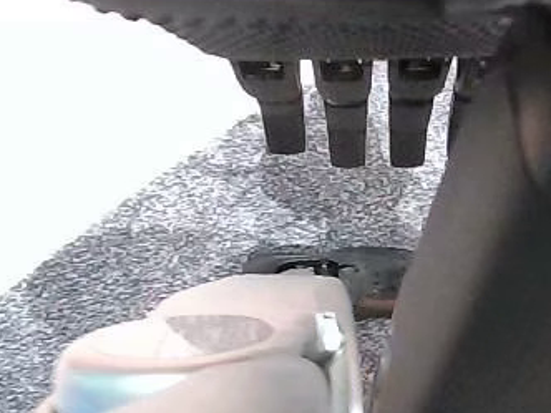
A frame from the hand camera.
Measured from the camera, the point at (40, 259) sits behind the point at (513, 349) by 43.8 cm.
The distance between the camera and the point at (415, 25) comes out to 6.6 cm.
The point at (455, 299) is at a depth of 6.1 cm.
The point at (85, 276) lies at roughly 49.3 cm from the camera.
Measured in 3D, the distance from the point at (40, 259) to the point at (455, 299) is 49.2 cm.
